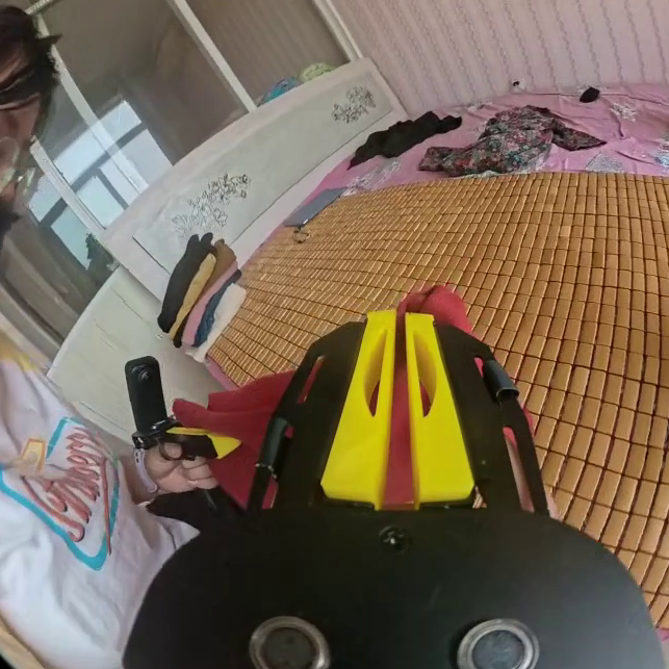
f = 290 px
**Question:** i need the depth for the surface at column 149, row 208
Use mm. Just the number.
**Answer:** 1022

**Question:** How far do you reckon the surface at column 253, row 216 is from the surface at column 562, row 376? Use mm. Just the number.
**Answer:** 1311

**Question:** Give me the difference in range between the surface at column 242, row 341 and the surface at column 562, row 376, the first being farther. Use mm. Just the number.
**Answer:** 544

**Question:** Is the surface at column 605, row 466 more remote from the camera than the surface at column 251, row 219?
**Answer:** no

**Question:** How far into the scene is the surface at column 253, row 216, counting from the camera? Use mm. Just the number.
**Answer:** 1258

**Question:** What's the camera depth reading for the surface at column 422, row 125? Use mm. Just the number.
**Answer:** 1183

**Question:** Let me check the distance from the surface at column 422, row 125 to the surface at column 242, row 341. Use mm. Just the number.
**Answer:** 1309

